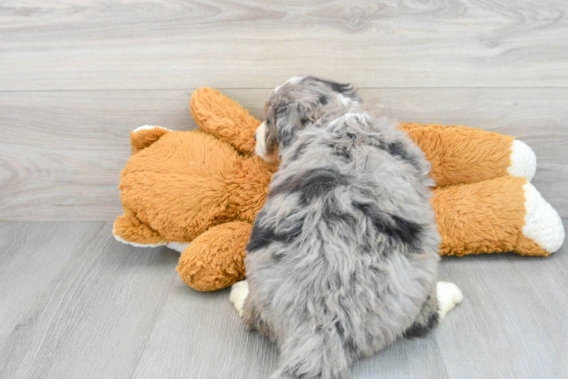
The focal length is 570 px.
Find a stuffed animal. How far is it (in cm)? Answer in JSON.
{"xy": [237, 182], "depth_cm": 72.5}
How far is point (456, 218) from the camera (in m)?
0.737
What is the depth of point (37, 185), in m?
0.839
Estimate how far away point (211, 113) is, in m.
0.744
